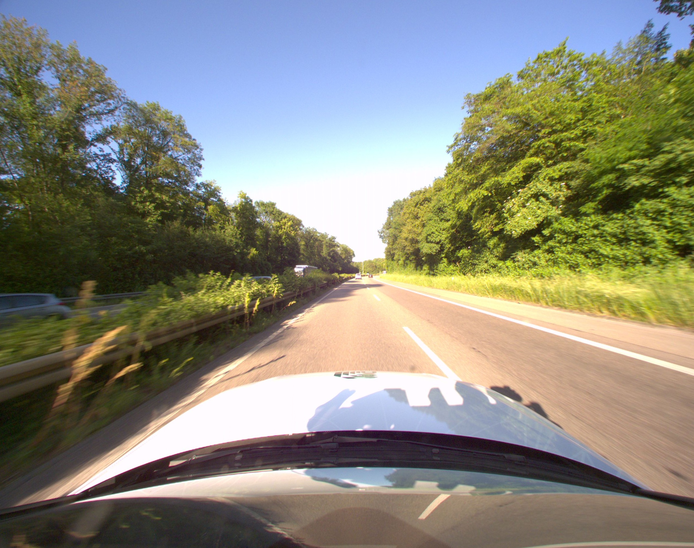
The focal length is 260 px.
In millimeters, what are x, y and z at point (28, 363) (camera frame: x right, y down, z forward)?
(-3045, 848, 2447)

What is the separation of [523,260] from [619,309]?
434 inches

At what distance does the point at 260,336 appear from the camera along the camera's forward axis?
658 centimetres

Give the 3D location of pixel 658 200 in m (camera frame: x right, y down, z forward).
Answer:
(12.48, -2.87, 10.56)

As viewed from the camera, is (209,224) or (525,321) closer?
(525,321)

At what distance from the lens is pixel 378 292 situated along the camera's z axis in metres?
22.1

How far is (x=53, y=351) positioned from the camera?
2.71m

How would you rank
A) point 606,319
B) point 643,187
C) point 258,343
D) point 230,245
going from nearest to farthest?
point 258,343
point 606,319
point 643,187
point 230,245

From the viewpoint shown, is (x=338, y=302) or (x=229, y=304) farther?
(x=338, y=302)

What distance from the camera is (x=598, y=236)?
13.2m

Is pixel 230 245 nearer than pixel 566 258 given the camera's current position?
No

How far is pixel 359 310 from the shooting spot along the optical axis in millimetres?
11107

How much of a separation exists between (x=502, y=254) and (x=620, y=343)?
698 inches

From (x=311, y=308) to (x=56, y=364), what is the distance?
944 centimetres

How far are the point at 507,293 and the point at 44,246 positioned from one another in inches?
1165

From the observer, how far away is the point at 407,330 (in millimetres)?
7079

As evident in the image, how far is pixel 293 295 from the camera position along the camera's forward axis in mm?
13203

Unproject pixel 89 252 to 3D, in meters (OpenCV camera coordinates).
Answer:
(-22.06, -1.65, 21.82)

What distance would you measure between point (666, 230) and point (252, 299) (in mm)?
15671

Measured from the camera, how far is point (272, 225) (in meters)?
69.9

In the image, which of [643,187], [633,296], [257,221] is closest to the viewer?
[633,296]

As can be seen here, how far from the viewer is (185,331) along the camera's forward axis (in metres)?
4.74

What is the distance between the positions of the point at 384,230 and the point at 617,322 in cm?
6807
